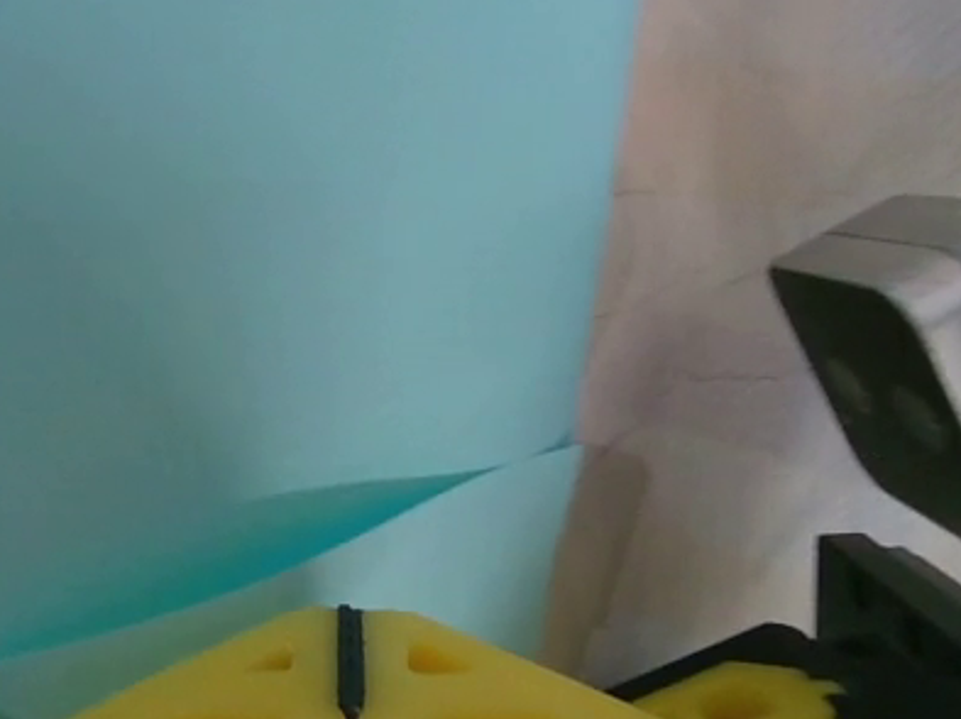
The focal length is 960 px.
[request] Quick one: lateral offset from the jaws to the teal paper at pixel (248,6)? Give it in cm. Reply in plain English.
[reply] The side-to-side move that centers the gripper on the teal paper at pixel (248,6) is 1.0 centimeters to the left.
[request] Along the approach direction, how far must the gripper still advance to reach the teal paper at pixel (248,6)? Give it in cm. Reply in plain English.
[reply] Counting only the direction the gripper points, the teal paper at pixel (248,6) is ahead of the jaw tips by 2.2 centimeters.
